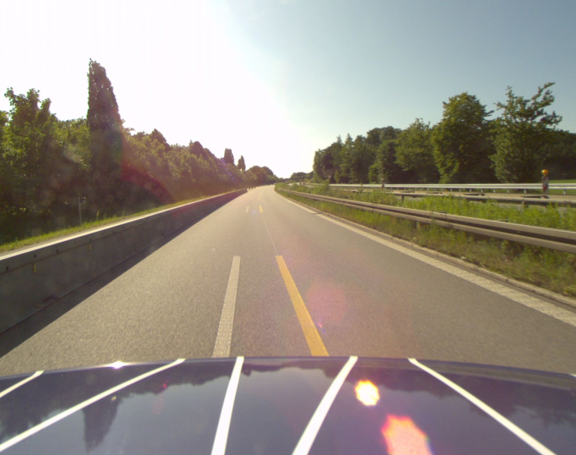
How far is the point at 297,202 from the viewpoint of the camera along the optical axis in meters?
28.6

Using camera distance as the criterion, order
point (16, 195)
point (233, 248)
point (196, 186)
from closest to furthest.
point (233, 248), point (16, 195), point (196, 186)

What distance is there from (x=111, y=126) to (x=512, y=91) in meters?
39.4

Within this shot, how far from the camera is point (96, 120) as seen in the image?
3533cm

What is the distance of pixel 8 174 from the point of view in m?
14.2

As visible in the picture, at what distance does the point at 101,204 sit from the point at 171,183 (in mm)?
21850

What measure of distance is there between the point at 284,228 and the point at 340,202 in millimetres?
4964

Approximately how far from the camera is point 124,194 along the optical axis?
29189 millimetres

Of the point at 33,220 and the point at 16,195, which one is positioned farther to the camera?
the point at 33,220

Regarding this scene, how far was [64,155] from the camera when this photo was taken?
21.4 metres

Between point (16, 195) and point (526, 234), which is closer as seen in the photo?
point (526, 234)

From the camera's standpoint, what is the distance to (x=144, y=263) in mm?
7176

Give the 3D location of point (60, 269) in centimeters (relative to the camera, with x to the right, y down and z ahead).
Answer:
(-337, 62, 460)

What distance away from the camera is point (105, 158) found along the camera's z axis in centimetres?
2604

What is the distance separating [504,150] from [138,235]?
29116 millimetres

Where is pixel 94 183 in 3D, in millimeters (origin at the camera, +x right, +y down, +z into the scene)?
(-14091, -3158, 22316)

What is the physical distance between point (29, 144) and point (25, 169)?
369 cm

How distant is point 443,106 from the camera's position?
33843mm

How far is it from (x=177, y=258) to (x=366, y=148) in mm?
67615

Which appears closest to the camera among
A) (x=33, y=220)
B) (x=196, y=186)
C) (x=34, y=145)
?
(x=33, y=220)

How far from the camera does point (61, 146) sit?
1893 cm

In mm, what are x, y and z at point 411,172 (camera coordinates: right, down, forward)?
(17009, -8105, 50045)

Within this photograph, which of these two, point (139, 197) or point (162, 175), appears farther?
point (162, 175)
